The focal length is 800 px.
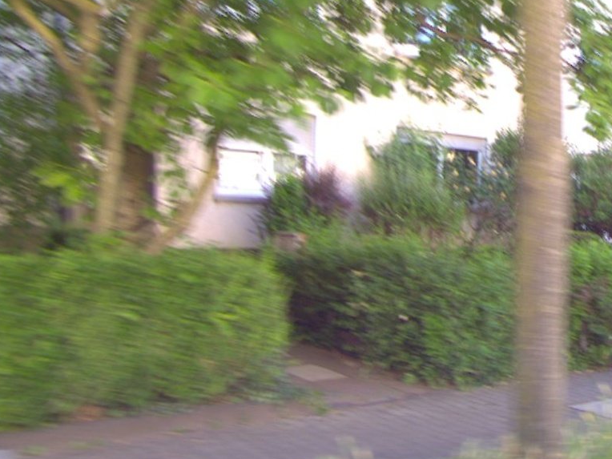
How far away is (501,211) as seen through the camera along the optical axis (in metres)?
15.0

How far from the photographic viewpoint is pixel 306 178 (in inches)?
485

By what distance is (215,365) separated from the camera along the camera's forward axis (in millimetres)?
5799

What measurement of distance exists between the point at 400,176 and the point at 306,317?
405cm

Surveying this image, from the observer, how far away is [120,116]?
232 inches

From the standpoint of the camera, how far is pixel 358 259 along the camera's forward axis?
325 inches

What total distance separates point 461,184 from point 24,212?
7138 mm

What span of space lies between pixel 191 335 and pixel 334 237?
3.66 metres

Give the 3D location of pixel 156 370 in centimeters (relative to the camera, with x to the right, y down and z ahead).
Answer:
(-95, 90, 556)

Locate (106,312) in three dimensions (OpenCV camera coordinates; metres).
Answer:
(-1.20, 0.50, 5.31)

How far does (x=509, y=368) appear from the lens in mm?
7202

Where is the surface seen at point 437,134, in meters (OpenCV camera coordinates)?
(2.55, -1.79, 15.31)

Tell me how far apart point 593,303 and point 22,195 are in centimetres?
595

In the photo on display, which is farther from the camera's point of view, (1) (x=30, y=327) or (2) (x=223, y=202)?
(2) (x=223, y=202)

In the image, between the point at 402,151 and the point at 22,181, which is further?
the point at 402,151

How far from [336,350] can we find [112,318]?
3427 millimetres

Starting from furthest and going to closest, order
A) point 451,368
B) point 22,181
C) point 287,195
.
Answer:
point 287,195 > point 22,181 > point 451,368

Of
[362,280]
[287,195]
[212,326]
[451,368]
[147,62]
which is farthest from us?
[287,195]

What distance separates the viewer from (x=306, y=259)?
900 centimetres

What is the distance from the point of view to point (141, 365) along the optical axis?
18.0 ft

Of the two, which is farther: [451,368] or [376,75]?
[451,368]

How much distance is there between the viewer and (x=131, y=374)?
545 cm

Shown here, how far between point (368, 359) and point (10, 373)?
2973mm
